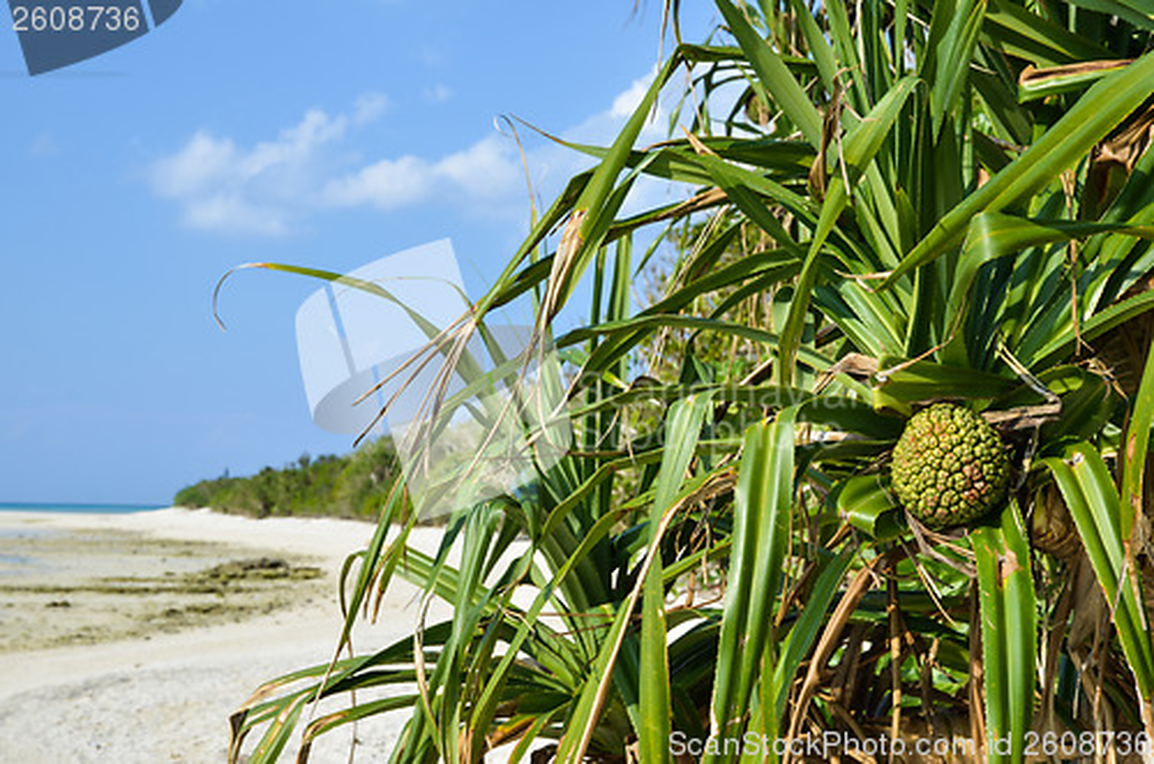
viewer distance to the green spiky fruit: 193 centimetres
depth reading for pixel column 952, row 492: 194 centimetres
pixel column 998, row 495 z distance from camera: 198 centimetres
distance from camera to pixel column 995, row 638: 185 centimetres
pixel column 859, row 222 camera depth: 213 centimetres
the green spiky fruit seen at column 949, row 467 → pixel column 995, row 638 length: 24 centimetres
